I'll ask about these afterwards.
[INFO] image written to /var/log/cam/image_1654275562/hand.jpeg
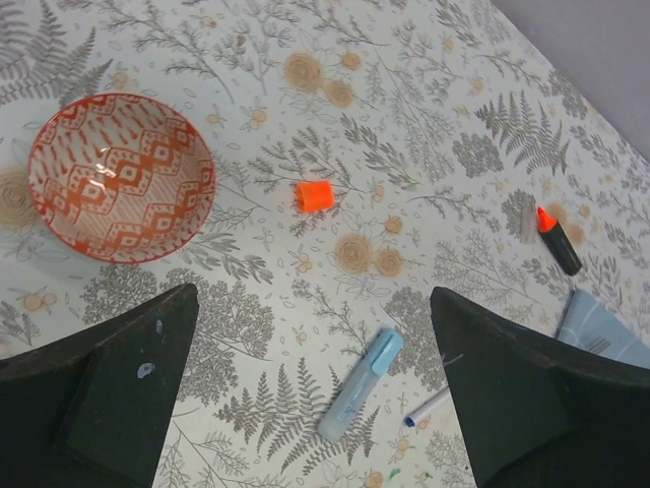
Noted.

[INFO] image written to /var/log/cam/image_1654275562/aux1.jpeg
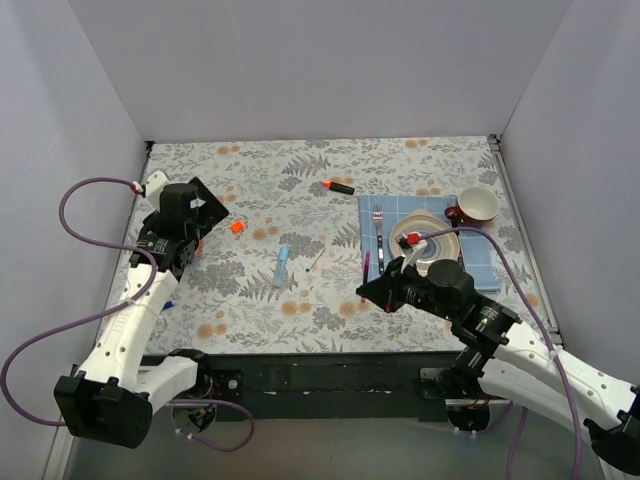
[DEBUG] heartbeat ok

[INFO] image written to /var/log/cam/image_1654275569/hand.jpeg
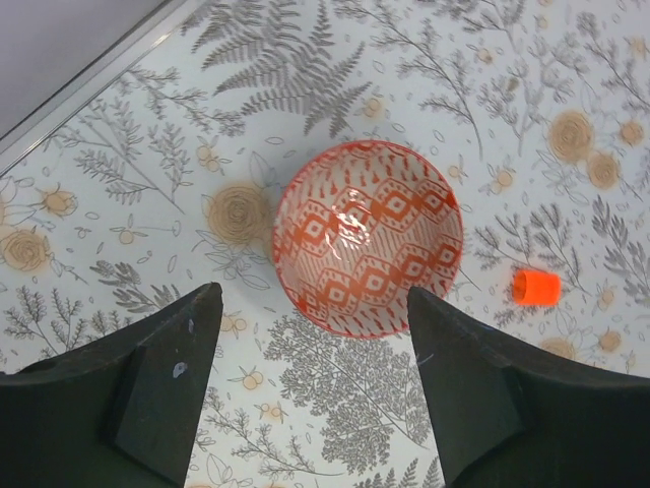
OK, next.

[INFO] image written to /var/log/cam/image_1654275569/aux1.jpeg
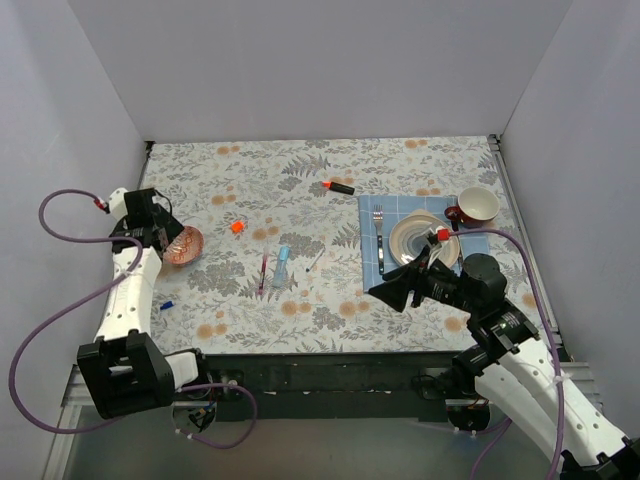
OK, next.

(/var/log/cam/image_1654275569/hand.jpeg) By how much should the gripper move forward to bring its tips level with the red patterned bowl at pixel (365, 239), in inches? 4.1 inches.
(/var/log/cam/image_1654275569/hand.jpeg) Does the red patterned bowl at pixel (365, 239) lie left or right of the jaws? Right.
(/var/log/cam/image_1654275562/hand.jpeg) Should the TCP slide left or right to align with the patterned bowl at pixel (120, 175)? Left.
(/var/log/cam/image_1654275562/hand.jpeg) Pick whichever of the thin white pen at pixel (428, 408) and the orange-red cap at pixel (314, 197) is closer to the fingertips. The orange-red cap.
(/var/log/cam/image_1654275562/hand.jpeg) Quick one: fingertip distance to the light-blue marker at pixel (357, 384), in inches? 9.8 inches.
